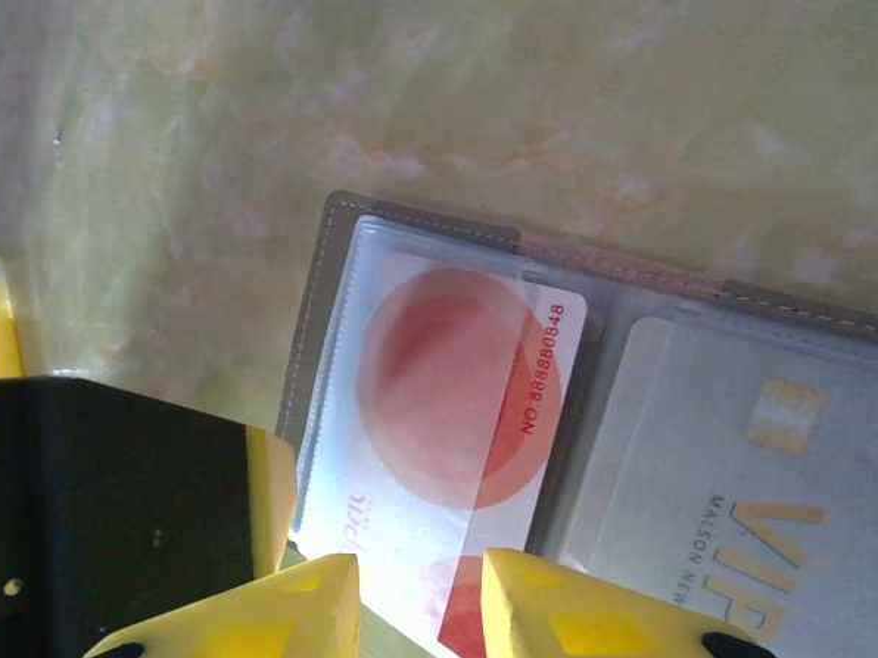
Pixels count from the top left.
the card holder near <760, 315> sideways distance from gripper: 58 mm to the right
the pale credit card near <451, 383> side-to-side offset relative to the gripper: 7 mm to the right
the grey card near <731, 502> position wrt fingertips: 54 mm to the right / 7 mm up / 10 mm forward
Vertical direction from the gripper axis to the card holder near <760, 315> in wrist view: up
